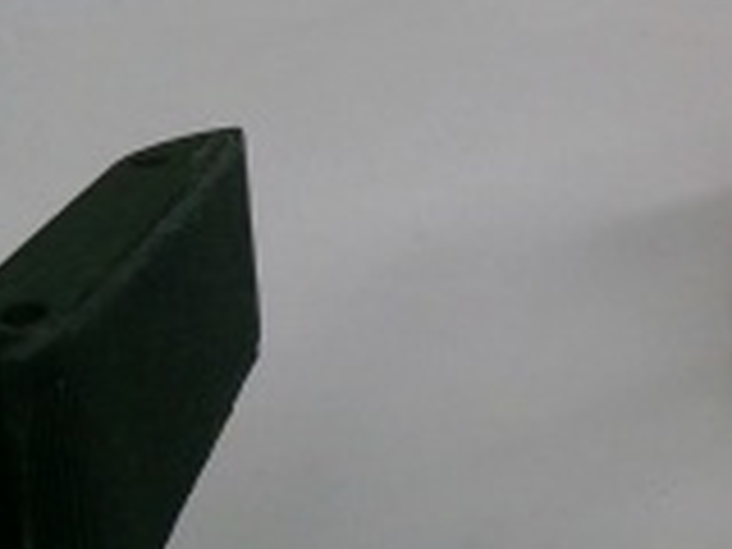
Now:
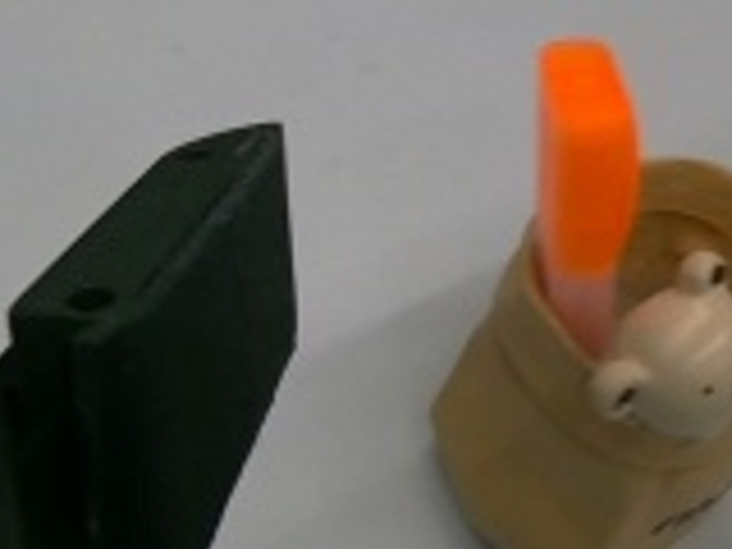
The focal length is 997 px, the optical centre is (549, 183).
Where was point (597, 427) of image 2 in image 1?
out of view
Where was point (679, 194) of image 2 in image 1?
out of view
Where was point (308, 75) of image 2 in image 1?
out of view
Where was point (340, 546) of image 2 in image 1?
[667, 421]
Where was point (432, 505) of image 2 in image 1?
out of view
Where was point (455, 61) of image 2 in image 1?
out of view
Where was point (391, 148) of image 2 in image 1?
[694, 30]
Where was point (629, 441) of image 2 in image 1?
out of view
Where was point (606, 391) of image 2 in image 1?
out of view
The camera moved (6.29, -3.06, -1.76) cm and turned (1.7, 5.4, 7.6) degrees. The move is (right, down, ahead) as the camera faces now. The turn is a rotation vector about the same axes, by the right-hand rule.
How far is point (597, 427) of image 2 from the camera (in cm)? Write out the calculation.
Match in image 1: out of view, so can't triangulate
Depth ≈ 20.0 cm
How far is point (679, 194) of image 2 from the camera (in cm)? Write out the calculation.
Match in image 1: out of view, so can't triangulate
Depth ≈ 24.9 cm
